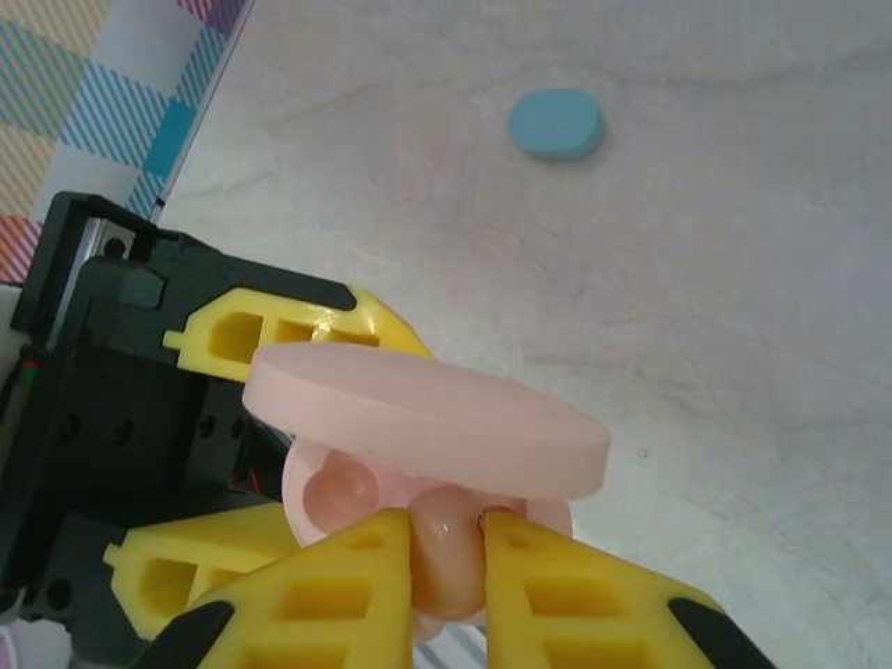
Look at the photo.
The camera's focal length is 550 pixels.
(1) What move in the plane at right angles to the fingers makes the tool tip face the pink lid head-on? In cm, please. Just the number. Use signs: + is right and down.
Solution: (-0.4, -3.1)
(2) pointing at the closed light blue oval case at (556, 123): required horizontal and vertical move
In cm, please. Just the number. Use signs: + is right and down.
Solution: (+7.1, -4.1)
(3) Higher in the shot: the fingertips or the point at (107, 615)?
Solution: the fingertips
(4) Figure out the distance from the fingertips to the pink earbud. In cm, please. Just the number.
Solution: 1.0
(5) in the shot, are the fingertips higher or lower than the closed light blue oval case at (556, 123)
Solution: lower
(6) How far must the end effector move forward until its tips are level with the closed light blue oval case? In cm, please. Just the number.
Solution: 30.0
